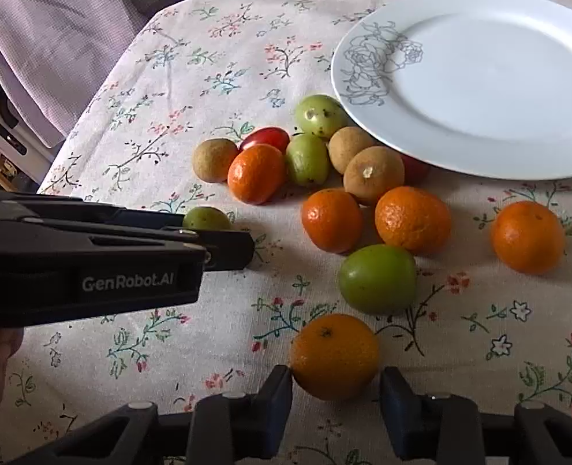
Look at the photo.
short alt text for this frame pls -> Robot grippers near small fruits and a white plate
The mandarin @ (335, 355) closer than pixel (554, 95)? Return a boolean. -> true
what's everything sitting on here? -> It's all on a pale tablecloth printed with small flowers and leafy sprigs.
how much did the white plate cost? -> I can't tell the plate's price from a photo.
